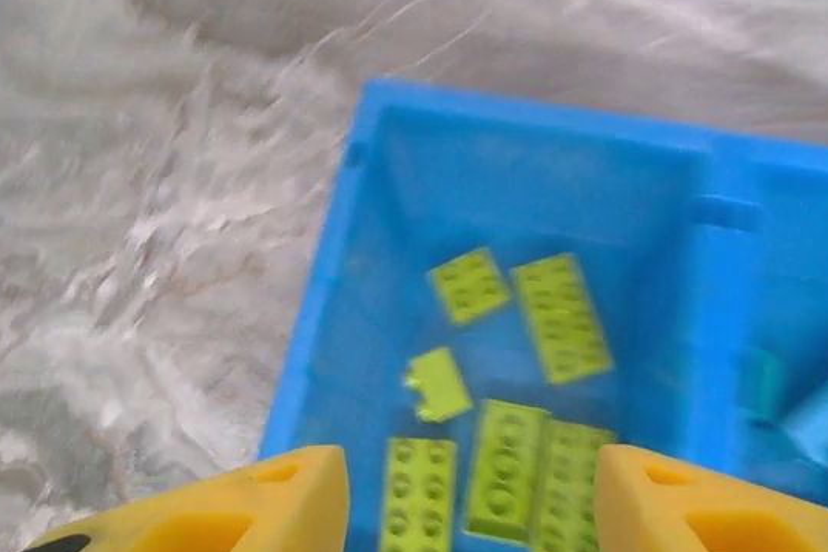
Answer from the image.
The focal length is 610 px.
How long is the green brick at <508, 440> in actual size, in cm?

6.3

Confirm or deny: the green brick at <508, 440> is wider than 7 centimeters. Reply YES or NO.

NO

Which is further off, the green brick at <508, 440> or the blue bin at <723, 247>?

green brick

